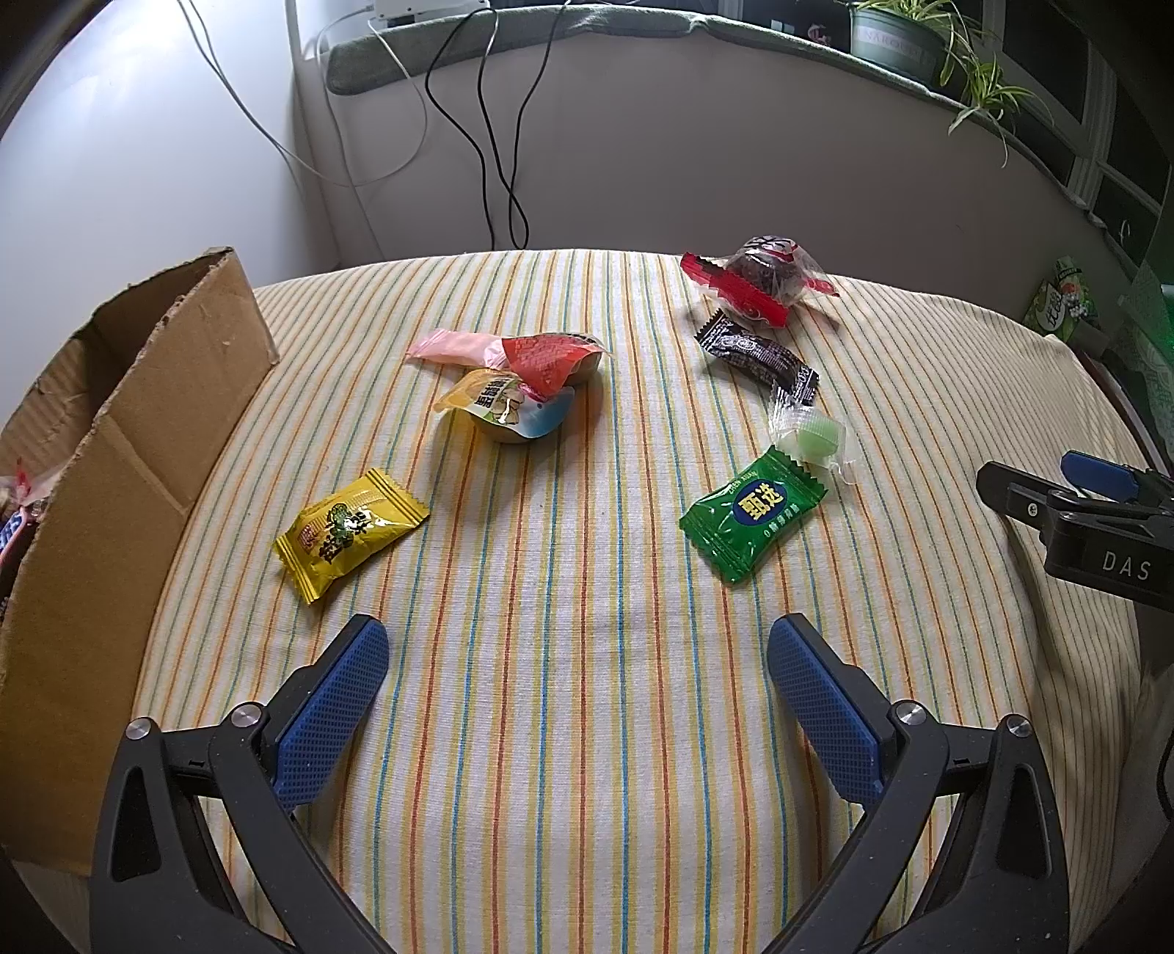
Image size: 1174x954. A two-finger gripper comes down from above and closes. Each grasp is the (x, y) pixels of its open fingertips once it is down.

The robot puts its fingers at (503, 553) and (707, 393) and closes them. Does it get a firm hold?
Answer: No

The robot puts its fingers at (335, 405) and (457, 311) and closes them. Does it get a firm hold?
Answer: No

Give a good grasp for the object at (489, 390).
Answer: [[446, 499], [641, 354]]

